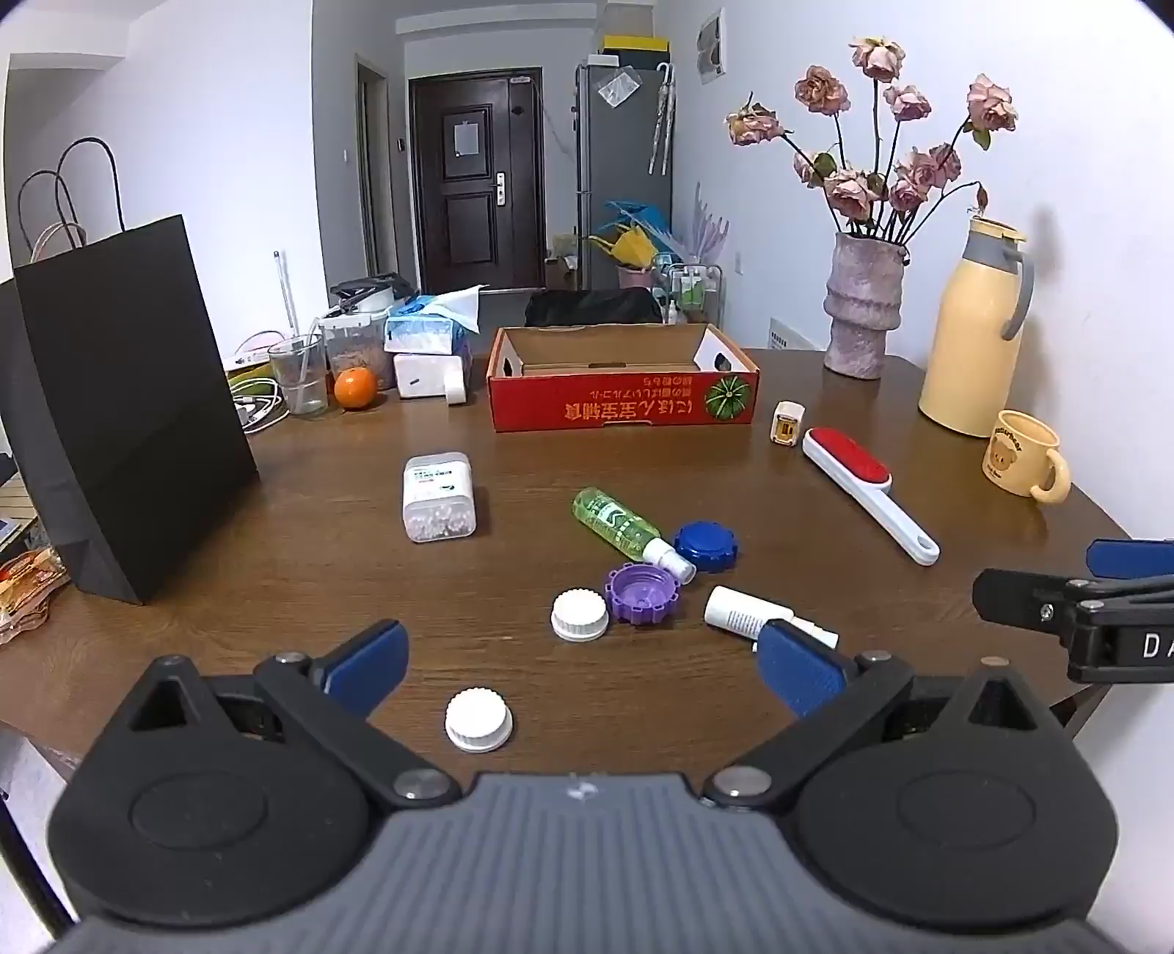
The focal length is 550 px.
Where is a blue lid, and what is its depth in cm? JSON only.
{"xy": [705, 545], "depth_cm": 44.5}
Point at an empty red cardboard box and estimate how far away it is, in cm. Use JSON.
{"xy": [624, 401], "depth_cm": 65.0}
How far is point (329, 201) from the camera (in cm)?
257.7
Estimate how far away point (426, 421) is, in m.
0.70
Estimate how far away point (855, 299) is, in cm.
77.3
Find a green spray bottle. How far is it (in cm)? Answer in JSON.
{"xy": [629, 523], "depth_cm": 45.1}
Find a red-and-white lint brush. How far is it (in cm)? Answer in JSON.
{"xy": [866, 490], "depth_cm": 50.4}
